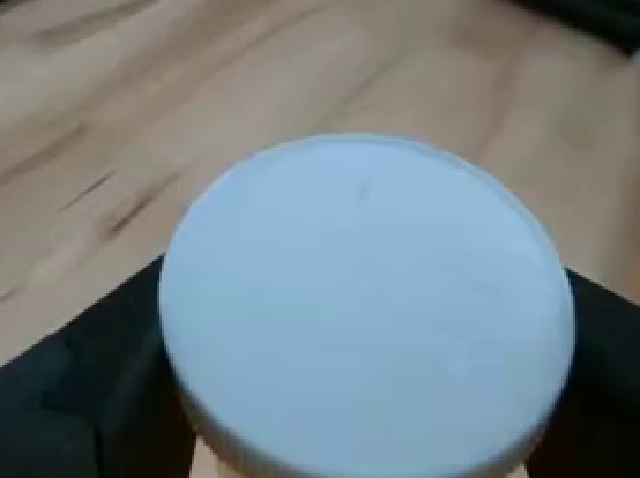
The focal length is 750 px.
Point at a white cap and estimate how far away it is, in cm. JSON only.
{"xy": [366, 305], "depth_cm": 7.9}
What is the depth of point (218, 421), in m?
0.073
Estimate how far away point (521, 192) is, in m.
0.371
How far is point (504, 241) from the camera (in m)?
0.085
